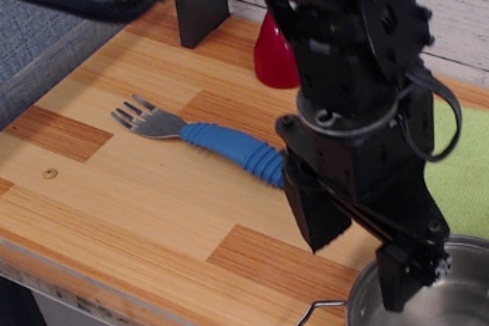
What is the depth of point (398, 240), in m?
0.359
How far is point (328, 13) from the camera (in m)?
0.314
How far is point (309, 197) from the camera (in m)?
0.401
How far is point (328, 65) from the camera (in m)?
0.310
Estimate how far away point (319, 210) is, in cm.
41.2
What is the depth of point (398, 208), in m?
0.352
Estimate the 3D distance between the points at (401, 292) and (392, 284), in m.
0.006
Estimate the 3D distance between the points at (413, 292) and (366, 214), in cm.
4.8
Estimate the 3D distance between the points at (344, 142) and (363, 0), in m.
0.070
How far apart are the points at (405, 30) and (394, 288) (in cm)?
11.8
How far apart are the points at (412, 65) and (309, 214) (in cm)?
10.8
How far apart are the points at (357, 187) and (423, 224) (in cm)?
3.1
